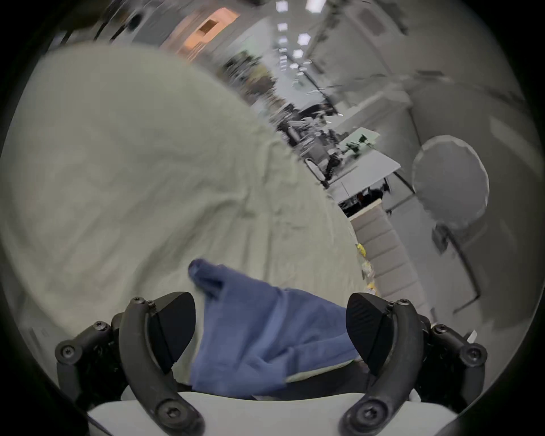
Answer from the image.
Between the spot at pixel (368, 161) and the spot at pixel (354, 146), the one that lies farther from the camera is the spot at pixel (368, 161).
The camera is separated from the spot at pixel (273, 271) by 0.24 metres.
The photo places the spot at pixel (375, 154) at a depth of 3.09 metres.
